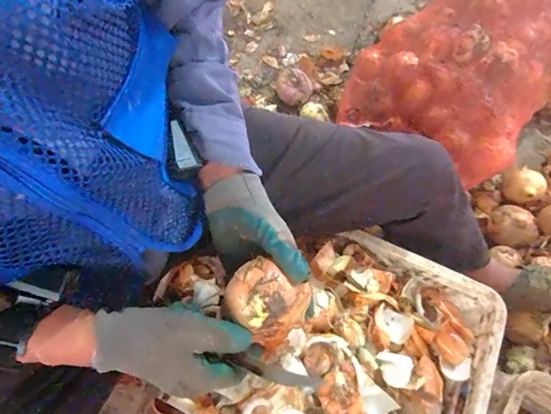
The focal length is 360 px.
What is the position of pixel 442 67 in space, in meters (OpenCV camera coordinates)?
(0.406, -0.341, 0.875)

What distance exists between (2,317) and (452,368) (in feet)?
1.98

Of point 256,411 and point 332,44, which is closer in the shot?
point 256,411

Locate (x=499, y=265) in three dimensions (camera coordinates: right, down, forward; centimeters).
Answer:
(48.7, 12.7, 77.9)

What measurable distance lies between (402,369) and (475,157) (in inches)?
21.89

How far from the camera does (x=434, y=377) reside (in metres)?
0.55

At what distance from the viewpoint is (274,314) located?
37.5cm

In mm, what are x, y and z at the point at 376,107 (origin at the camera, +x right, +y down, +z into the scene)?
(280, -275, 994)

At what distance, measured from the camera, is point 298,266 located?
38.1 centimetres

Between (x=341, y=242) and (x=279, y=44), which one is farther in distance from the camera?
(x=279, y=44)

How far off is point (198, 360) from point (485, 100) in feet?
2.85

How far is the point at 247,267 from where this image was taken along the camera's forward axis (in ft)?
1.28

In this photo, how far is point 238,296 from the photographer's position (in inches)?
14.95

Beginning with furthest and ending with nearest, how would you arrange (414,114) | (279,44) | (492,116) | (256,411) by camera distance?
(279,44) > (414,114) > (492,116) > (256,411)

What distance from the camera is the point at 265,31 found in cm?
111.6

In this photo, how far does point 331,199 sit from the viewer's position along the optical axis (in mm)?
556

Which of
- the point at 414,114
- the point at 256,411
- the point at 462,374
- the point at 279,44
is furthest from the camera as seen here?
the point at 279,44

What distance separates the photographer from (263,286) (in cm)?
37.2

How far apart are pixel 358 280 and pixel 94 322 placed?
40.5 cm

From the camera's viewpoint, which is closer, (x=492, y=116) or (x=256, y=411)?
(x=256, y=411)

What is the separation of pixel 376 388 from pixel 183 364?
0.33 meters

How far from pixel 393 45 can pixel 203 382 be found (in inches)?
36.34

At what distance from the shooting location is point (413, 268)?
617 mm
